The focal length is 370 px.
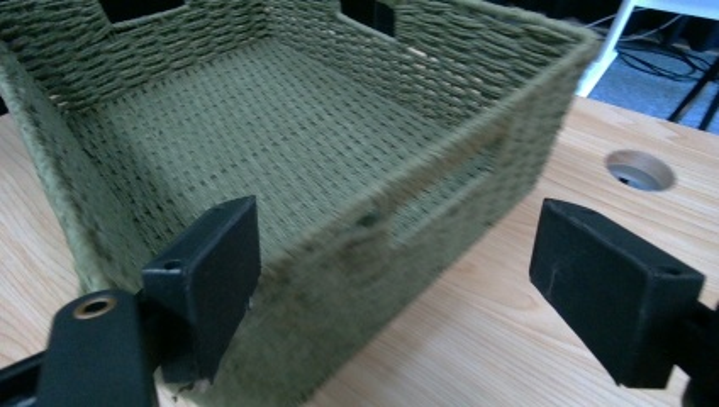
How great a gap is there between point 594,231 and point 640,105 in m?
1.645

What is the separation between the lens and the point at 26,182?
0.321 metres

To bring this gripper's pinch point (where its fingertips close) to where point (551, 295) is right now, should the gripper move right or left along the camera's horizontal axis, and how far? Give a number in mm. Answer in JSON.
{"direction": "right", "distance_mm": 39}

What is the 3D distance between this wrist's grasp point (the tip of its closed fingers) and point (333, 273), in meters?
0.034

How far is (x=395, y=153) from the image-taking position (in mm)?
312

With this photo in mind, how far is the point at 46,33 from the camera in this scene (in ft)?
1.060

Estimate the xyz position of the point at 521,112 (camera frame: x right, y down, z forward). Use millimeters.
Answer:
(81, -45, 182)

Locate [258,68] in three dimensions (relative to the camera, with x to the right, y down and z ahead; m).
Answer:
(-0.112, -0.151, 0.412)

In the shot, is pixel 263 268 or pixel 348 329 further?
pixel 348 329

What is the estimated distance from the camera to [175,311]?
0.064m

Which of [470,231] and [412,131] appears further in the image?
[412,131]

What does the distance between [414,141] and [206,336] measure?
0.904ft

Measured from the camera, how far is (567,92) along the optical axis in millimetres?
216

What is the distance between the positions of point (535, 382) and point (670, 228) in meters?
0.155

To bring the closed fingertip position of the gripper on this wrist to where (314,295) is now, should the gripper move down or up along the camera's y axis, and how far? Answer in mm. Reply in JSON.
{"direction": "down", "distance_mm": 27}

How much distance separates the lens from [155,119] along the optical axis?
357 millimetres

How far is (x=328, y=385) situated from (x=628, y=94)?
1.680 metres

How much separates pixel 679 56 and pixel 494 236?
1.921 meters

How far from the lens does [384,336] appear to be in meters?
0.213

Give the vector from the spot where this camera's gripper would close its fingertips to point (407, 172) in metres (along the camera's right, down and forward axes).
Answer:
(0.008, -0.017, 0.017)

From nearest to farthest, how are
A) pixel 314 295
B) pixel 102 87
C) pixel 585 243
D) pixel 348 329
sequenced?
pixel 585 243 < pixel 314 295 < pixel 348 329 < pixel 102 87

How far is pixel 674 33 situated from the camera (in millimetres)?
1562

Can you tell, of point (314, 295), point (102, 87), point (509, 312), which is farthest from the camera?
point (102, 87)

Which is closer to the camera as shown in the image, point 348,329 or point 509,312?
point 348,329

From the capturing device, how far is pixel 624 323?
0.227 ft

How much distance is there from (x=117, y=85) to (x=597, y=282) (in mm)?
445

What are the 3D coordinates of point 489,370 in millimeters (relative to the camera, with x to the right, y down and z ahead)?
(70, 90, 198)
